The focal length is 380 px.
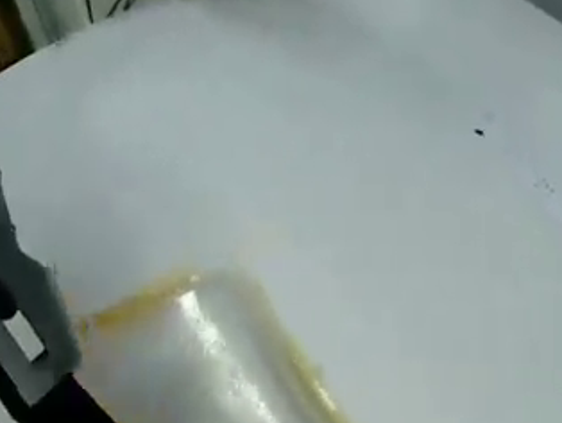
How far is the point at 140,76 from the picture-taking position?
1.285ft

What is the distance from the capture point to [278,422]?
18.9cm

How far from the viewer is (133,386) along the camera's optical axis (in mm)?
199

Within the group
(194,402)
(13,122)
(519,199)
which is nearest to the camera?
(194,402)

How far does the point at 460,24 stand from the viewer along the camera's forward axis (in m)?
0.501

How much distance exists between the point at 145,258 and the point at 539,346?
288 millimetres

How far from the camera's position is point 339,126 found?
0.331m

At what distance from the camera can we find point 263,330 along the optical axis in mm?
222

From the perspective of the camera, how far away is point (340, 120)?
336 mm

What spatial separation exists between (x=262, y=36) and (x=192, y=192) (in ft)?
0.837

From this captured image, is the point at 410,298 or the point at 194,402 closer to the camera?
the point at 194,402

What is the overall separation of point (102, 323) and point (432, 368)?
0.703 feet

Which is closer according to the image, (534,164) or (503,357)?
(503,357)

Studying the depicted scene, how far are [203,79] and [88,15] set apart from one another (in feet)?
2.286

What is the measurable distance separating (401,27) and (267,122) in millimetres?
286

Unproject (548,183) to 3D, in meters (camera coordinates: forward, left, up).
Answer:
(0.303, -0.258, 0.039)

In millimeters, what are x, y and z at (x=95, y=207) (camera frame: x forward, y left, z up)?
(280, 148, 8)

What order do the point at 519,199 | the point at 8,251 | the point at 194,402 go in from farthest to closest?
the point at 519,199, the point at 194,402, the point at 8,251

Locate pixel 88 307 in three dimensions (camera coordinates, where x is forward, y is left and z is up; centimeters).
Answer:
(22.9, 13.2, -6.1)

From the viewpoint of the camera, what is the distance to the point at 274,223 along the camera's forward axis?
0.881 feet

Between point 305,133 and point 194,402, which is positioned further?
point 305,133

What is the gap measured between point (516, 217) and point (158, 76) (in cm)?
37.9

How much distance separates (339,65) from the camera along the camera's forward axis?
0.395 meters
